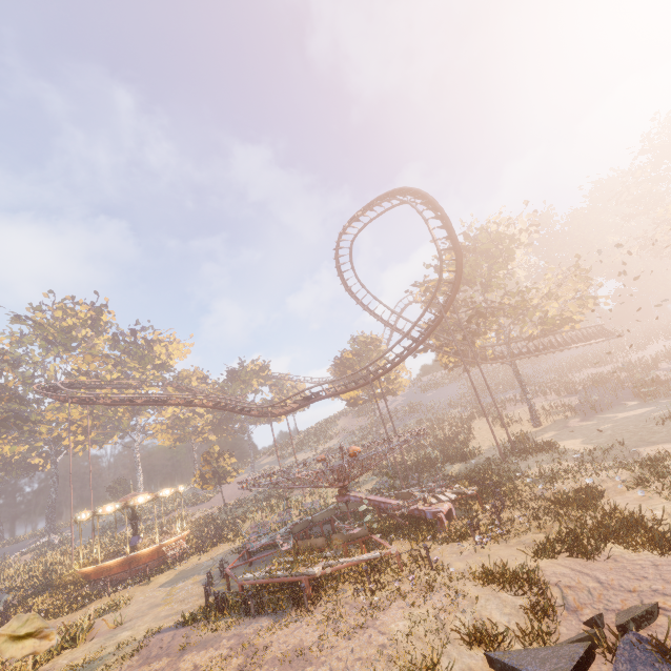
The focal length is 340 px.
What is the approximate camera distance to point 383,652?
286 inches

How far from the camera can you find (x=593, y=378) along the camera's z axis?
126 feet

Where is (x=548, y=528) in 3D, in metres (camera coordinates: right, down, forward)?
(6.92, 6.28, 10.92)

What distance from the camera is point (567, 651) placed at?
5784mm

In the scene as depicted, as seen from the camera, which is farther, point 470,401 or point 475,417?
point 470,401

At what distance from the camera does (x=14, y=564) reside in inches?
1648

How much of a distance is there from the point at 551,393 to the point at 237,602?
3910cm

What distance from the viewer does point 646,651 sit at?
5265mm

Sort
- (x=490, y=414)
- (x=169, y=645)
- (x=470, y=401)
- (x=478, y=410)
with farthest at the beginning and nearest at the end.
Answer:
(x=470, y=401) → (x=478, y=410) → (x=490, y=414) → (x=169, y=645)

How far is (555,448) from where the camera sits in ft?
63.4

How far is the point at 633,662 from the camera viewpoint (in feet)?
17.0

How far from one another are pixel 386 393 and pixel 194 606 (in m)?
40.6

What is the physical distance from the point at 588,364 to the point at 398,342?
3666 cm

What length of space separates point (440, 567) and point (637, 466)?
29.5 ft

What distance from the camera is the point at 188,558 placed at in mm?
24420

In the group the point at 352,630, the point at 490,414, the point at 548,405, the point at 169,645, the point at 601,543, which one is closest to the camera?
the point at 352,630

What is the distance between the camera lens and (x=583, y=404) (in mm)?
31873

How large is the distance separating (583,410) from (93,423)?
2651 inches

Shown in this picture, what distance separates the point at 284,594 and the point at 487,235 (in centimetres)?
3090

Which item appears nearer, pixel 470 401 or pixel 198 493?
pixel 470 401

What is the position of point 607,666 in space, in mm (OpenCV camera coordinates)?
(4537, 5524, 5604)

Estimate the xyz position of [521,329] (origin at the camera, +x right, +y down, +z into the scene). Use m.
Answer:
(21.39, -0.61, 38.74)

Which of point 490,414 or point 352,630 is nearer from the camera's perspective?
point 352,630
